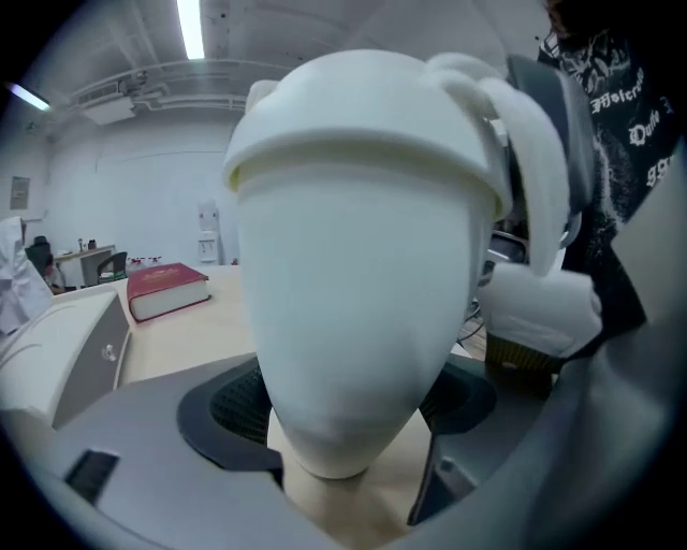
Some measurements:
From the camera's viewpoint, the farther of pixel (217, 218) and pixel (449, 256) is pixel (217, 218).
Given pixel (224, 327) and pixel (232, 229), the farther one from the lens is pixel (232, 229).
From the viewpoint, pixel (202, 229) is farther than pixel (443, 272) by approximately 1.9 m.
